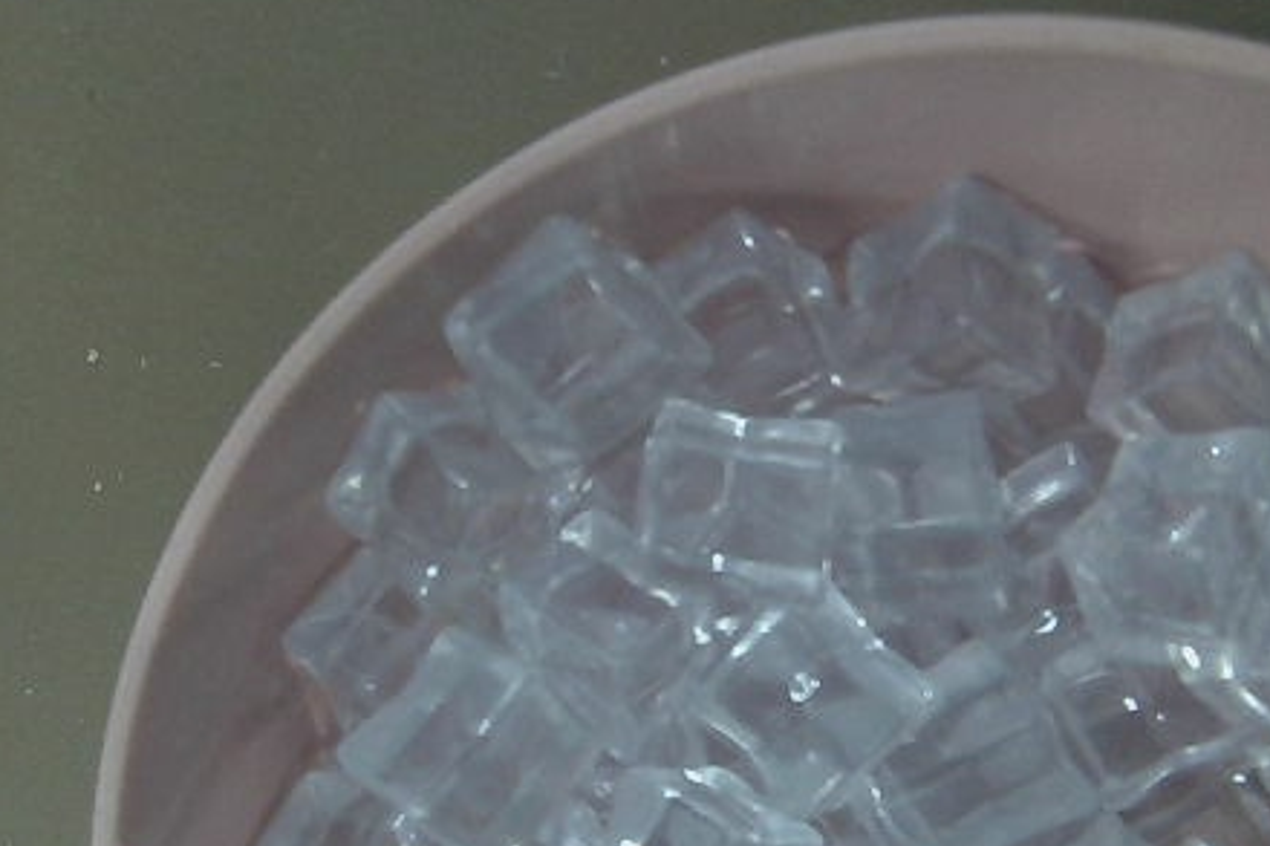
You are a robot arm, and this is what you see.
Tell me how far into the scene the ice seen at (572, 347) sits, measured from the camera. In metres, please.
0.165 m
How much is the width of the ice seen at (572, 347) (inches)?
1.0 in
